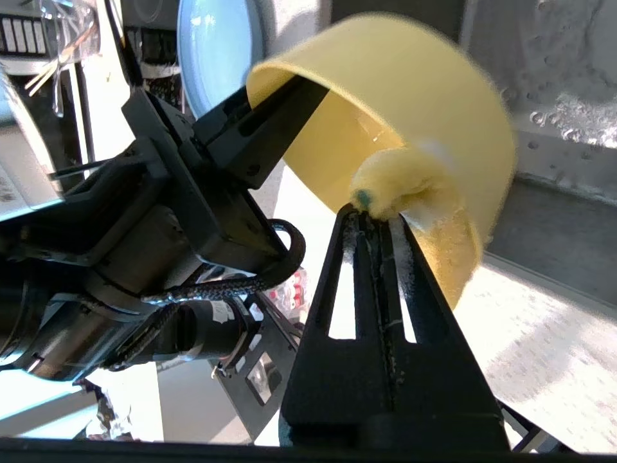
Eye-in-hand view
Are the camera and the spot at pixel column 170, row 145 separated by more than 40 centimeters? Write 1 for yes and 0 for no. 0
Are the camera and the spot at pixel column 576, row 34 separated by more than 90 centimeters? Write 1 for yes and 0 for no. 0
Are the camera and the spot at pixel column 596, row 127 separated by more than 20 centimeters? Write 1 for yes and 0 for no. 1
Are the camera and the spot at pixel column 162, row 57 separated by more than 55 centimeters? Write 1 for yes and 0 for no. 1
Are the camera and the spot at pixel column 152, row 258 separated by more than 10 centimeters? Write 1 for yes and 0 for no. 1
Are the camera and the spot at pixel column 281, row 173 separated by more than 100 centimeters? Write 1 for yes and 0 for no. 0
